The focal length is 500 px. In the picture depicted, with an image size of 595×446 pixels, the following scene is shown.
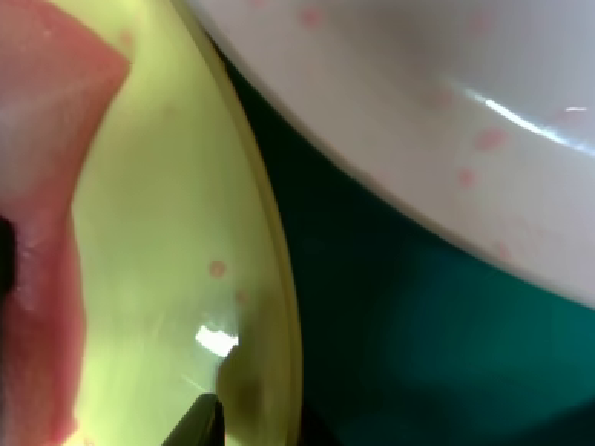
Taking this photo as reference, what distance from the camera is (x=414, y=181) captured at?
7.6cm

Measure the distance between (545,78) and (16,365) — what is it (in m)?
0.10

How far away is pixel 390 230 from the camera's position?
0.288 feet

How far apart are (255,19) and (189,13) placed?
0.042ft

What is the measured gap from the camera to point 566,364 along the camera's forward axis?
87mm

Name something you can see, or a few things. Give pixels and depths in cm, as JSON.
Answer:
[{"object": "pale plate", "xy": [500, 106], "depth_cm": 7.6}]

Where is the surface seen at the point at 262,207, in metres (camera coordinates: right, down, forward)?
(-0.006, -0.003, 0.084)

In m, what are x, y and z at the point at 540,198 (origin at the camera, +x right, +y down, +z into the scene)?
(0.035, -0.003, 0.076)

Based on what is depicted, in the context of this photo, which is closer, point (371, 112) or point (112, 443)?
point (371, 112)

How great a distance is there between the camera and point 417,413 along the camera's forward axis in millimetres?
95

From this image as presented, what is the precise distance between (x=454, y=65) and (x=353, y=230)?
3.1 centimetres

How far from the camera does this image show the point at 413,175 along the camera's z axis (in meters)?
0.08

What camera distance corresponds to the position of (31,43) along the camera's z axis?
3.15 inches

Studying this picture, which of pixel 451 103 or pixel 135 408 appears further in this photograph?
pixel 135 408

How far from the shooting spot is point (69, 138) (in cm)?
8.4

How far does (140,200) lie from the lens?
0.09 meters

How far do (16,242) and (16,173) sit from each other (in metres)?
0.01
